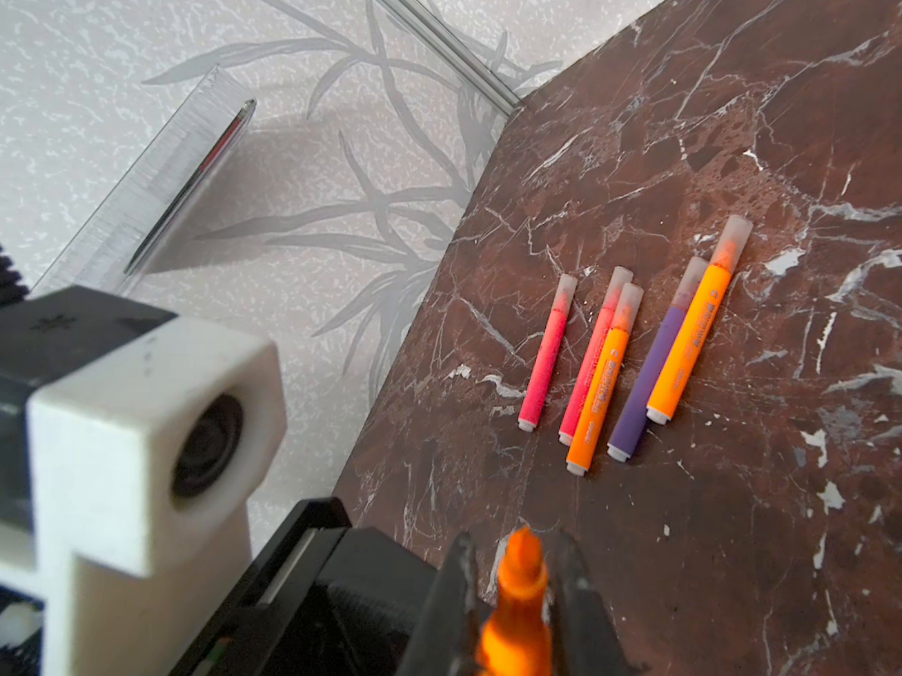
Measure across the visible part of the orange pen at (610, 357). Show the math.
Actual size: about 13.3 cm
Edge pixels: (575, 473), (633, 285)
Size in pixels = sqrt((633 - 575)^2 + (473 - 285)^2) = 197 px
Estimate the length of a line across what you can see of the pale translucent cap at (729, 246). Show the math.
Actual size: about 3.4 cm
Edge pixels: (721, 267), (742, 217)
Size in pixels = sqrt((742 - 721)^2 + (267 - 217)^2) = 54 px
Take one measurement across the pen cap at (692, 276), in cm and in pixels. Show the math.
Actual size: about 3.5 cm
Edge pixels: (678, 308), (701, 258)
Size in pixels = sqrt((701 - 678)^2 + (308 - 258)^2) = 55 px
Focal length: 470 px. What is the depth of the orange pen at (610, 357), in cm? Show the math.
Depth = focal length * actual size / size in pixels = 470 * 13.3 / 197 = 31.7 cm
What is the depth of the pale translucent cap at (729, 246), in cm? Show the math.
Depth = focal length * actual size / size in pixels = 470 * 3.4 / 54 = 29.6 cm
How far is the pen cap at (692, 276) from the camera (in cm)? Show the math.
Depth = focal length * actual size / size in pixels = 470 * 3.5 / 55 = 29.9 cm
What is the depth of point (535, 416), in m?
0.372
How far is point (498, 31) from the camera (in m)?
0.768
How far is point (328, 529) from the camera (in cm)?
14.8
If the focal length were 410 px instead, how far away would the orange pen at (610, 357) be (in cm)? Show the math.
Depth = focal length * actual size / size in pixels = 410 * 13.3 / 197 = 27.7 cm
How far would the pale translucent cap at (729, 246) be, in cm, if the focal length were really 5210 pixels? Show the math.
Depth = focal length * actual size / size in pixels = 5210 * 3.4 / 54 = 328.0 cm
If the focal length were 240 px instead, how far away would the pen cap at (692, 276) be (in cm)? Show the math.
Depth = focal length * actual size / size in pixels = 240 * 3.5 / 55 = 15.3 cm
